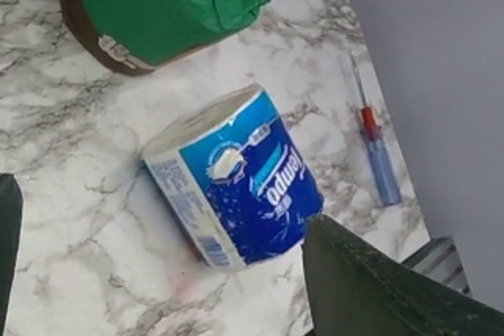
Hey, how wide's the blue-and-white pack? 10.3 cm.
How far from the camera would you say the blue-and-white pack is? 44.0 cm.
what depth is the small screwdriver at 73.2 cm.
